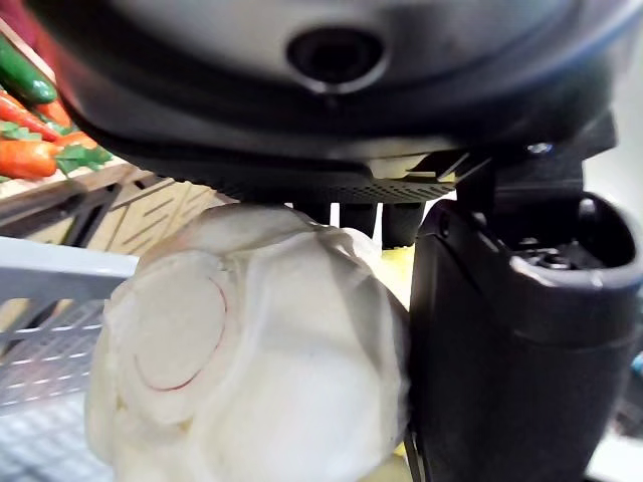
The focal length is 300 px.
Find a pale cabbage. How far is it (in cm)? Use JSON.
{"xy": [251, 362], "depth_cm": 6.2}
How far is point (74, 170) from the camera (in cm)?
37.1
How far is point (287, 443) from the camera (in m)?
0.06
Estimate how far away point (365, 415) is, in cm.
6.5
